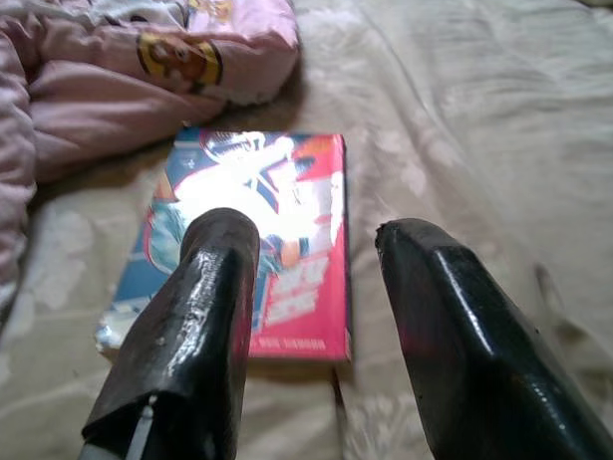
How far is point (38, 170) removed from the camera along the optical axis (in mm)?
321

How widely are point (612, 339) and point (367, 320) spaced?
0.144m

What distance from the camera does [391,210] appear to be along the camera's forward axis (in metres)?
0.304

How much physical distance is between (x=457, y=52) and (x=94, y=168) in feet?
1.359

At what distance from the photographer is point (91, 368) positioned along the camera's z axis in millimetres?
239

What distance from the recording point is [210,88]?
366 millimetres

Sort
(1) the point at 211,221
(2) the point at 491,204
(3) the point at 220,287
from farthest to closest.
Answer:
(2) the point at 491,204
(1) the point at 211,221
(3) the point at 220,287

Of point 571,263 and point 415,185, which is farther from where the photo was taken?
point 415,185

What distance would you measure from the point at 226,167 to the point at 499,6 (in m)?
0.469

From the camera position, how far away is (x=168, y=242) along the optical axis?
284 mm

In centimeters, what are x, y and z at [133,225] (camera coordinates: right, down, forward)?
(-13.7, -0.3, 31.1)

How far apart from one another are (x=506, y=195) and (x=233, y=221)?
0.281m

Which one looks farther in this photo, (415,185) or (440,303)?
(415,185)

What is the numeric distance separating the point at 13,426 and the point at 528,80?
0.522 meters

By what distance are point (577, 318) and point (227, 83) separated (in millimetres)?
332

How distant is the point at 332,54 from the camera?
0.463 meters

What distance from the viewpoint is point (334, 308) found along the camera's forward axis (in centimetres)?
24.9

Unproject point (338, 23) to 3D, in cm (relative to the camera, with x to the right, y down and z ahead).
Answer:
(4.0, -26.8, 50.9)

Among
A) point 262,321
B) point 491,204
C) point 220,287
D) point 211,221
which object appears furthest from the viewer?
point 491,204

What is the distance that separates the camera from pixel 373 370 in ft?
0.753

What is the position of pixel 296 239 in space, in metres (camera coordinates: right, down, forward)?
(-0.008, 0.007, 0.287)

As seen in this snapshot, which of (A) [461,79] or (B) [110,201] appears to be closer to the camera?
(B) [110,201]

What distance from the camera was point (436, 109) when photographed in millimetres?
389
